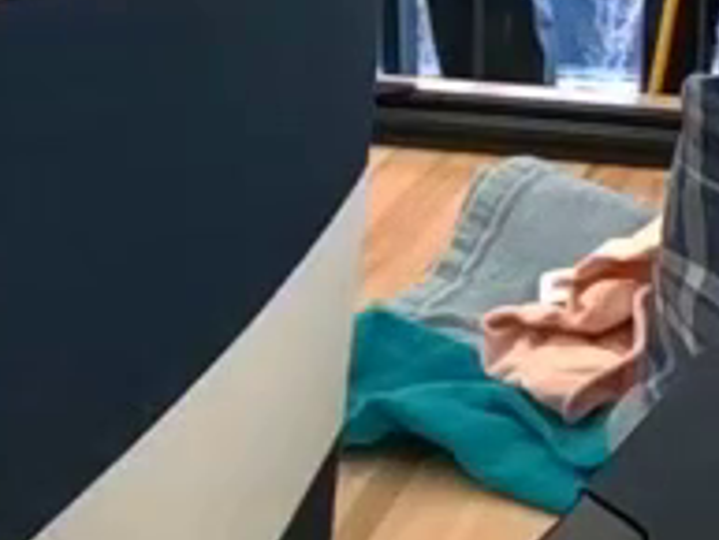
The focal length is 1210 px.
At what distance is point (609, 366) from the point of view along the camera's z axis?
0.48 metres

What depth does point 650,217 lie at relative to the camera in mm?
616

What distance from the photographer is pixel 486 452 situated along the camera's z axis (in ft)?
1.55

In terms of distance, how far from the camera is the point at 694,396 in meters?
0.09

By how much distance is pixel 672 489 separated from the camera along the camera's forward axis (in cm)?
7.2

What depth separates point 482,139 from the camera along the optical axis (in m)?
0.93

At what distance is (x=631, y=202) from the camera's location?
0.64 meters

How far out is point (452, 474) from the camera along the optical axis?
1.577ft

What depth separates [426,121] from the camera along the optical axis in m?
0.95
